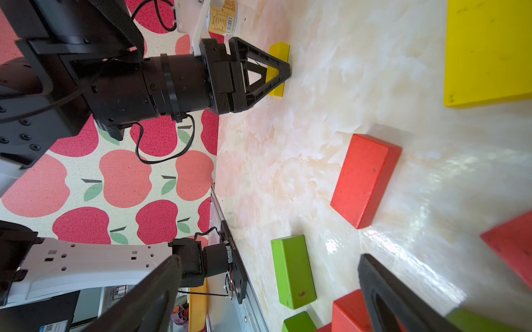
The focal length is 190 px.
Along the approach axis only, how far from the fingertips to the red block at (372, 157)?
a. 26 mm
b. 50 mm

b

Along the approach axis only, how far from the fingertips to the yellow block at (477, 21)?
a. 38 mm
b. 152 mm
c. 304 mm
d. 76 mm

a

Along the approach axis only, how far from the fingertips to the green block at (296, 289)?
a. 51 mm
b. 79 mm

a

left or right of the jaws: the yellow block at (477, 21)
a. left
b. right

b

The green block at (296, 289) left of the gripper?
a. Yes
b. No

b

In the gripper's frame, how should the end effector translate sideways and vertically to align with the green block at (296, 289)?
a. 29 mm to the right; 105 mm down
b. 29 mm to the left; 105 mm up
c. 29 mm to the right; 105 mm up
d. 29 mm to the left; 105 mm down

a

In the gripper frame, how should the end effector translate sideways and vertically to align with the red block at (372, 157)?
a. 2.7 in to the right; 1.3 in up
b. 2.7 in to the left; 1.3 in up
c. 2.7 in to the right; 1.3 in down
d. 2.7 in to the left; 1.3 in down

a

